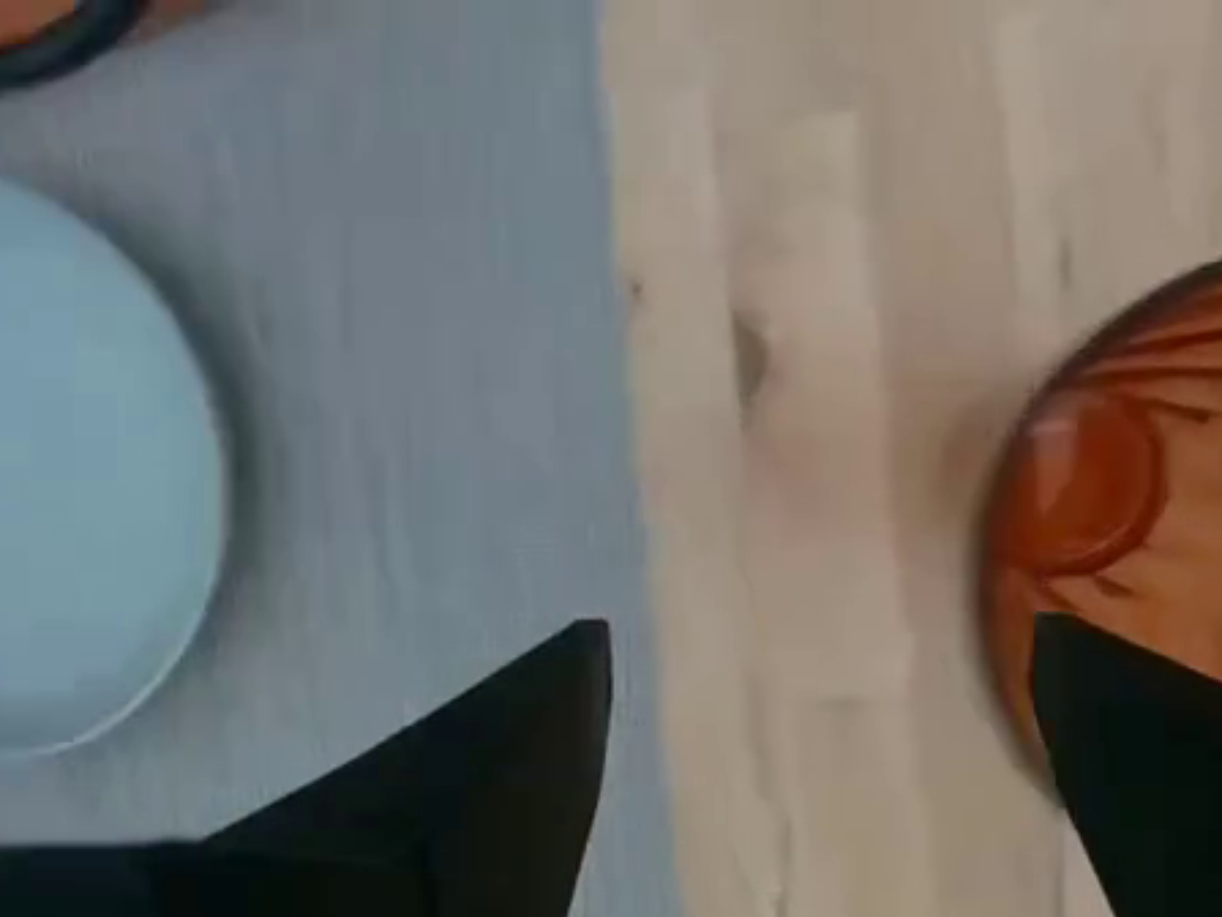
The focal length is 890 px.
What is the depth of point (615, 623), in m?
0.293
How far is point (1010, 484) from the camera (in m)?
0.271
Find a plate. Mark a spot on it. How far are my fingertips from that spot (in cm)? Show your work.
Where the fingertips would meet: pixel (819, 645), depth ≈ 10.9 cm
Plate: pixel (39, 448), depth ≈ 31.1 cm
Ahead = object depth - fingertip depth = 31.1 - 10.9 = 20.2 cm
Right of the fingertips ≈ -25.7 cm
Down from the fingertips ≈ -3.5 cm
Straight-line distance = √(ahead² + right² + down²) = √(20.2² + (-25.7)² + (-3.5)²) = 32.9 cm
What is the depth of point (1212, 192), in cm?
25.5
